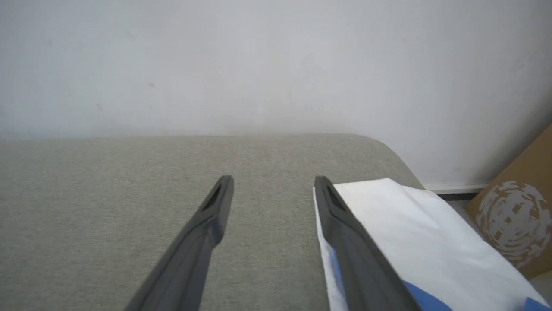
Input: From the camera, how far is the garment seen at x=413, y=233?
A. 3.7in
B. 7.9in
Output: B
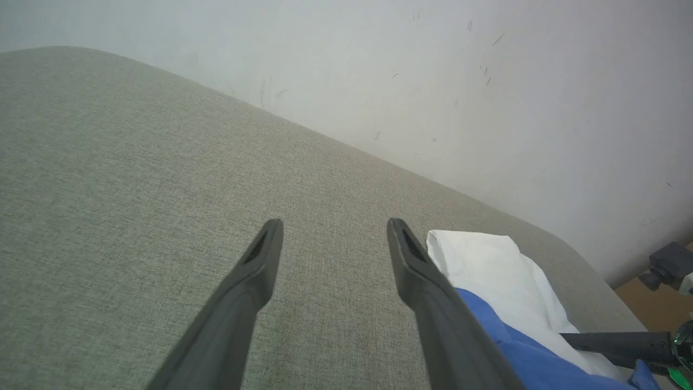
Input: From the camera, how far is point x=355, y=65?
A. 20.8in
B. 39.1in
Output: A
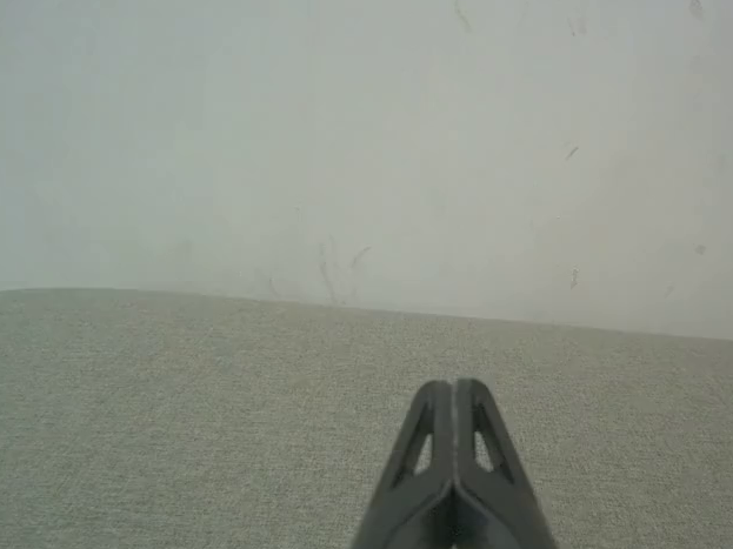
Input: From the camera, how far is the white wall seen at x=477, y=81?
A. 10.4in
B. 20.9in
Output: B
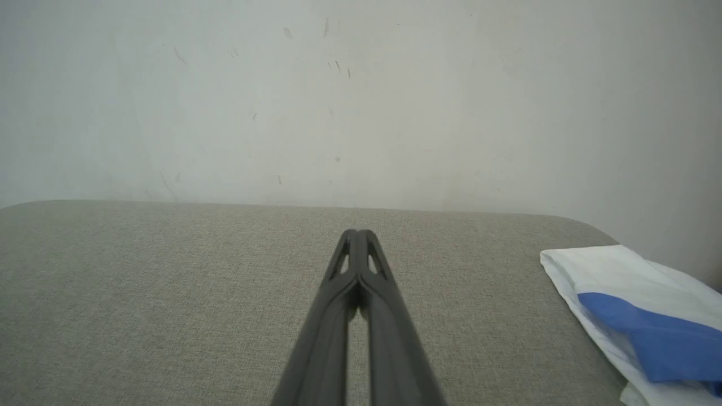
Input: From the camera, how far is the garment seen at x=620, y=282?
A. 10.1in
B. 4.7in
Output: A
